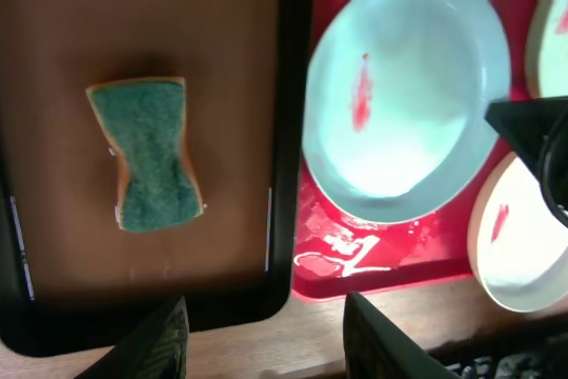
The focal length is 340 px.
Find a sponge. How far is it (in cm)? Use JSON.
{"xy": [137, 104], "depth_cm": 19.4}
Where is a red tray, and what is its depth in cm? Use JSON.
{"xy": [359, 256], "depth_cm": 31.6}
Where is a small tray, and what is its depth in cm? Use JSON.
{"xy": [46, 327], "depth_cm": 23.7}
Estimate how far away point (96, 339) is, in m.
0.24
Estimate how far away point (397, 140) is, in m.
0.28
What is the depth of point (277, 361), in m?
0.33
